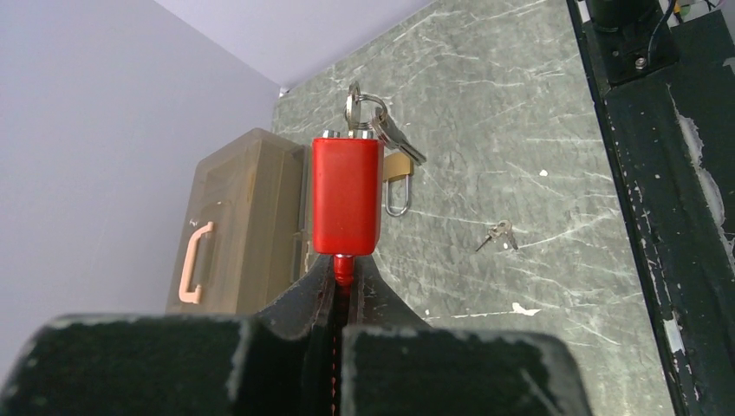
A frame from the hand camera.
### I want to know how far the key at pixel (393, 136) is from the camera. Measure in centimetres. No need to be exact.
12 centimetres.

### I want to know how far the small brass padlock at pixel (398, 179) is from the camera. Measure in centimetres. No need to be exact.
64 centimetres.

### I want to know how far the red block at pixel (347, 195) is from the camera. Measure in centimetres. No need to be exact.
10 centimetres.

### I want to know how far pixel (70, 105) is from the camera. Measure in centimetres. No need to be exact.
64 centimetres.

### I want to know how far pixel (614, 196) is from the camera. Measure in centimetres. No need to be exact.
42 centimetres.

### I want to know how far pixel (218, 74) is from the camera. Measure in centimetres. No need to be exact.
89 centimetres.

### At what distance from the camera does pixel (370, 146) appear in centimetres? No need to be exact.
10 centimetres.

